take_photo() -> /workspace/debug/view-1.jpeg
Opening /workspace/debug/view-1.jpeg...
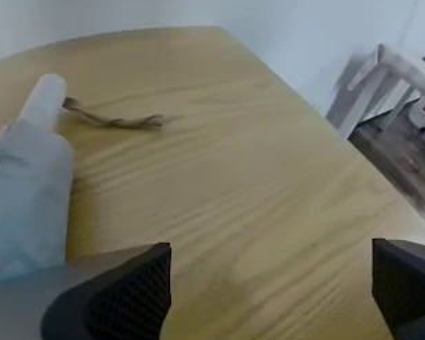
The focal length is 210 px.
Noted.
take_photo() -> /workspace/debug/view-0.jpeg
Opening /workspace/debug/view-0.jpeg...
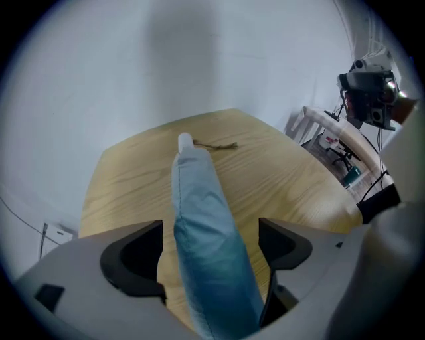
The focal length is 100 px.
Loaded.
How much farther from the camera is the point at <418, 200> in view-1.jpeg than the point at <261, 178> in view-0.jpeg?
85.6 cm.
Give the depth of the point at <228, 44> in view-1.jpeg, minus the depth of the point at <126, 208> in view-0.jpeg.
19.7 cm.
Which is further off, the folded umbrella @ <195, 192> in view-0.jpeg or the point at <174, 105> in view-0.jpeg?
The point at <174, 105> in view-0.jpeg.
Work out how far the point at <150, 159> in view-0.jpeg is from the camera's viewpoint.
22.6 cm.
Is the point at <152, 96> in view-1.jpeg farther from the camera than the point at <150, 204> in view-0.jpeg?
Yep.
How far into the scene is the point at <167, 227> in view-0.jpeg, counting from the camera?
12.7 cm.
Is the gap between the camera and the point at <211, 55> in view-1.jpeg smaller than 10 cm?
Nope.
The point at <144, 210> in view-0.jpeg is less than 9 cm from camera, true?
Nope.
